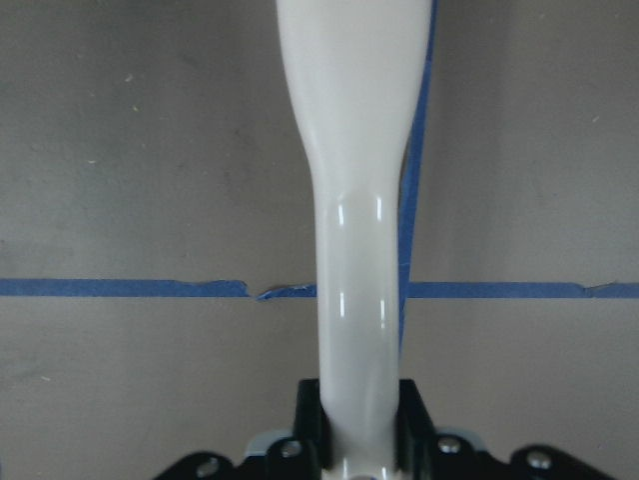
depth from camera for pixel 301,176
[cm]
roughly 23.1 cm
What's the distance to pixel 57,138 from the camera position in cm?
roughly 21.6 cm
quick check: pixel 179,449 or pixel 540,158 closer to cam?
pixel 540,158
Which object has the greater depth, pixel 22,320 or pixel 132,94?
pixel 22,320
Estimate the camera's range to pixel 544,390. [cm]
roughly 28.7 cm
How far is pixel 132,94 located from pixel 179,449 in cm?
roughly 20.6 cm
